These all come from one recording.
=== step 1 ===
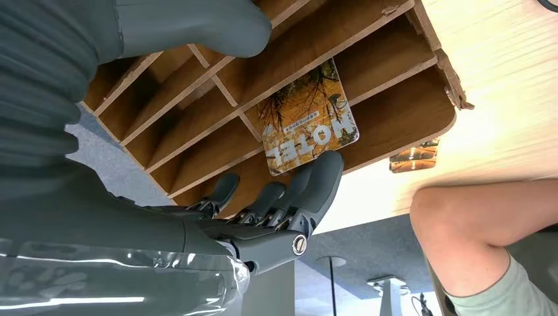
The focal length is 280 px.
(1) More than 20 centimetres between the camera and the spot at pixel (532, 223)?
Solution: yes
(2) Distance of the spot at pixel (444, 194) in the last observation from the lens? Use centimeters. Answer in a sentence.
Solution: Its depth is about 32.2 centimetres.
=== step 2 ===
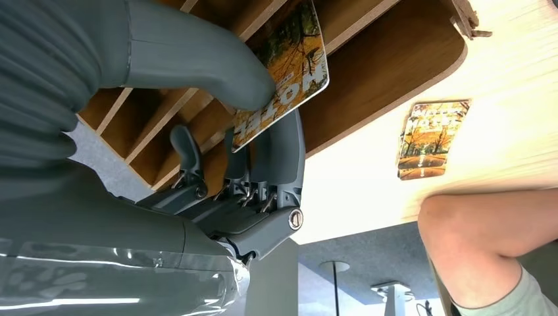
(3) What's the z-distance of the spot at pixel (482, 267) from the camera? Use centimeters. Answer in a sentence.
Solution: The camera is 29.5 centimetres from the spot at pixel (482, 267).
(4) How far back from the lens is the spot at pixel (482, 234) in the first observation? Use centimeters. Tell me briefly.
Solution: 30.1 centimetres.
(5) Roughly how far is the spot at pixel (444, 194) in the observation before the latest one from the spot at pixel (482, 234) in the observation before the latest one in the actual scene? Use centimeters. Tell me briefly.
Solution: Best guess: 5.4 centimetres.
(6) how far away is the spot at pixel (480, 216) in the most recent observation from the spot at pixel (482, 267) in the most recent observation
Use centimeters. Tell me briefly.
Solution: Estimated: 5.3 centimetres.
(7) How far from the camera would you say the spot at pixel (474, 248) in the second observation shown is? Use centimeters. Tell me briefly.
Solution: About 29.8 centimetres.
